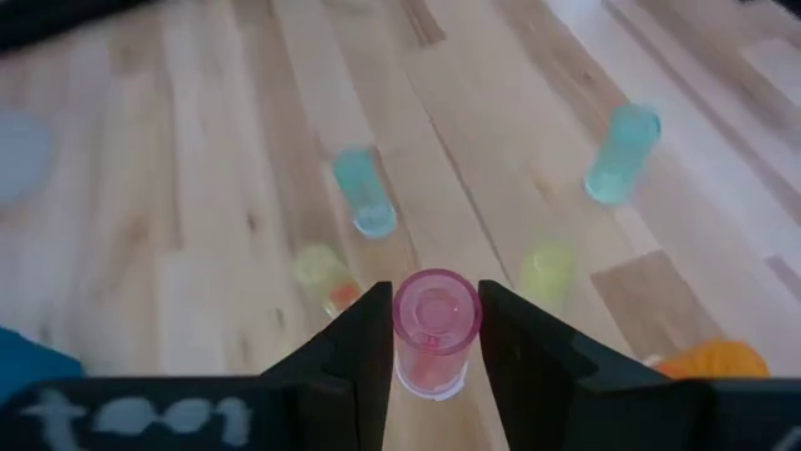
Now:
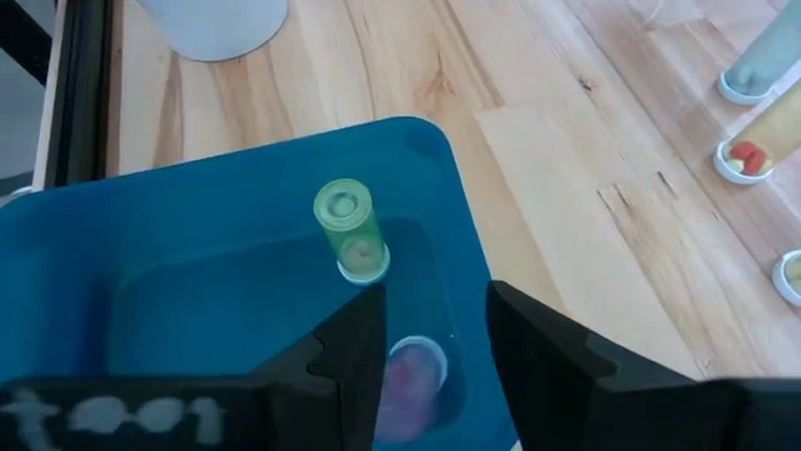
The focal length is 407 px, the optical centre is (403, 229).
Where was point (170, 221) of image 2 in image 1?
out of view
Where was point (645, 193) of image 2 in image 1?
[261, 331]
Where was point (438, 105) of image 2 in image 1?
[132, 250]
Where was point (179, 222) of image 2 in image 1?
out of view
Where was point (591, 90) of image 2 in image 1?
[255, 227]
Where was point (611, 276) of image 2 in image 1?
hidden
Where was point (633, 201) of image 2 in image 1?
[250, 339]
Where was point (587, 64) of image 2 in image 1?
[261, 200]
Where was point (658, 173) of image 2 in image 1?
[279, 310]
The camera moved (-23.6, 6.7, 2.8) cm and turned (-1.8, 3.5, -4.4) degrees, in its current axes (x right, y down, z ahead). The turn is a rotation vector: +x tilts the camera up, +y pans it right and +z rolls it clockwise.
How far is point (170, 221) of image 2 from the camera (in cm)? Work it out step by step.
In image 1: out of view, so can't triangulate
Depth by eye ≈ 18.8 cm
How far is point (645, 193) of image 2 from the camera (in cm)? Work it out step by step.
In image 1: (261, 331)
Lens distortion: small
Without the rotation = (261, 331) rotated by (1.8, -3.5, 4.4) degrees = (226, 307)
Parallax in x = 226 - 645 = -419 px
Pixels from centre = 226 - 403 = -177 px
Depth = (focal length * move right - pixels from centre * move ahead) / parallax = (407 * (-23.6) - (-177) * 2.8) / (-419) = (-9605.2 - (-495.6)) / (-419) = -9109.6 / (-419) = 21.7 cm
